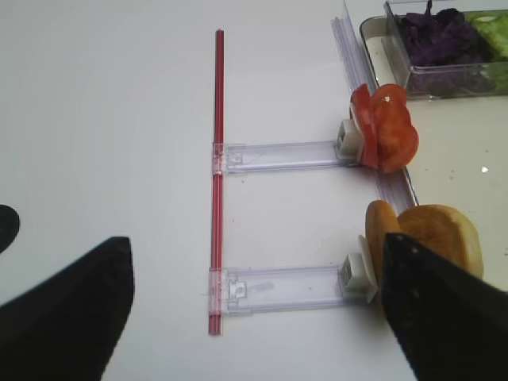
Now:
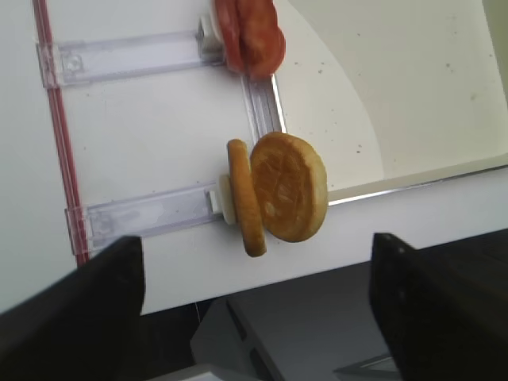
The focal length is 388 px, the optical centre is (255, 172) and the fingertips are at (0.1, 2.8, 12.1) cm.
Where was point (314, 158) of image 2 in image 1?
[462, 217]
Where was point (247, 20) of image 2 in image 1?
[381, 124]
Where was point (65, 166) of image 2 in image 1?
[215, 233]
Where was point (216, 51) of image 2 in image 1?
[351, 153]
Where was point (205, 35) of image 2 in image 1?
[346, 133]
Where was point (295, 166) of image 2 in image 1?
[440, 228]
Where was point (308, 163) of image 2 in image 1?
[455, 220]
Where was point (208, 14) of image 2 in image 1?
[350, 117]
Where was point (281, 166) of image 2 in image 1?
[423, 233]
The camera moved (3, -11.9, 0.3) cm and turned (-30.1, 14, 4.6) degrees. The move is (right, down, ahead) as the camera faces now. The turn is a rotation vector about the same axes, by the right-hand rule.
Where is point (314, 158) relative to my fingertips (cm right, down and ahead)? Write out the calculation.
In image 1: (462, 217)
Lens distortion: small
With the camera's turn undone = (462, 217) rotated by (30.1, -14, -4.6) degrees = (358, -5)
Shift in y = -5 − 158 = -163 px
Pixels from centre = -5 − 172 = -177 px
Depth = (focal length × move down − pixels from centre × move ahead) / shift = (388 × (-11.9) − (-177) × 0.3) / (-163) = (-4617.2 − (-53.1)) / (-163) = -4564.1 / (-163) = 28.0 cm
Right of the camera = (x − centre x) × depth / focal length = (314 − 255) × 28.0 / 388 = 4.3 cm
Down from the camera = (y − centre y) × depth / focal length = (158 − 172) × 28.0 / 388 = -1.0 cm
Offset = (right, down, depth) − fingertips = (4.3, -1.0, 28.0) − (0.1, 2.8, 12.1) = (4.2, -3.8, 15.9) cm
Between the fingers? no
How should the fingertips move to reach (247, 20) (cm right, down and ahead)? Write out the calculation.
In image 1: (381, 124)
Lens distortion: small
With the camera's turn undone = (381, 124) rotated by (30.1, -14, -4.6) degrees = (283, -122)
Shift in y = -122 − 20 = -142 px
Pixels from centre = -122 − 172 = -294 px
Depth = (focal length × move down − pixels from centre × move ahead) / shift = (388 × (-11.9) − (-294) × 0.3) / (-142) = (-4617.2 − (-88.2)) / (-142) = -4529 / (-142) = 31.9 cm
Right of the camera = (x − centre x) × depth / focal length = (247 − 255) × 31.9 / 388 = -0.7 cm
Down from the camera = (y − centre y) × depth / focal length = (20 − 172) × 31.9 / 388 = -12.5 cm
Offset = (right, down, depth) − fingertips = (-0.7, -12.5, 31.9) − (0.1, 2.8, 12.1) = (-0.8, -15.3, 19.8) cm
Between the fingers? no
